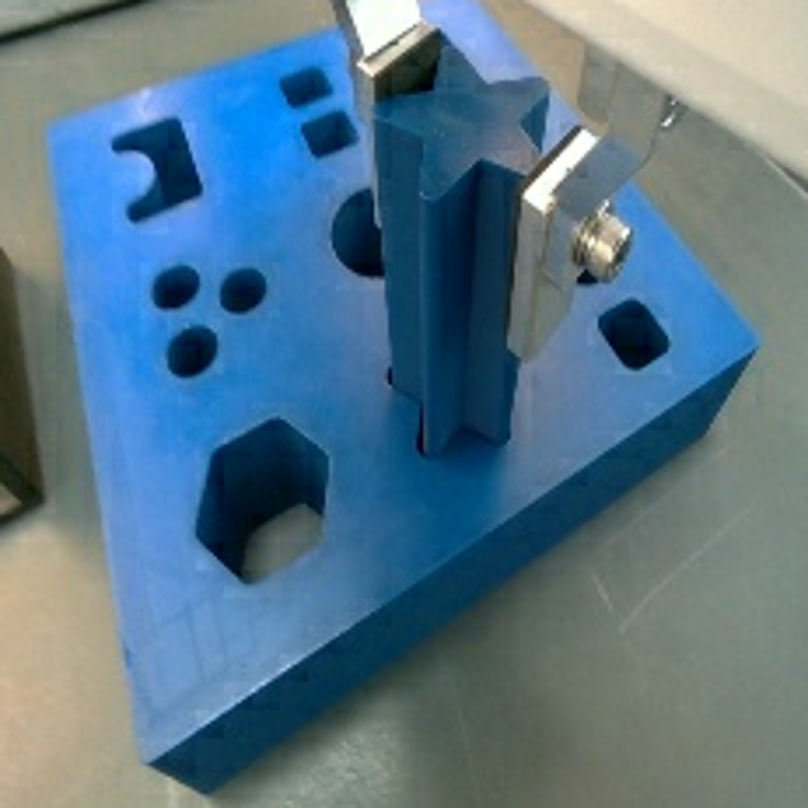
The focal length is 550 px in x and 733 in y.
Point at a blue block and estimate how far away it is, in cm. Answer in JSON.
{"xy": [236, 369], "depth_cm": 19.2}
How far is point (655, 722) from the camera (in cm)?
19.4
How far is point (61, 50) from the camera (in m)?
0.375
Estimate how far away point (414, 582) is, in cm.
15.9
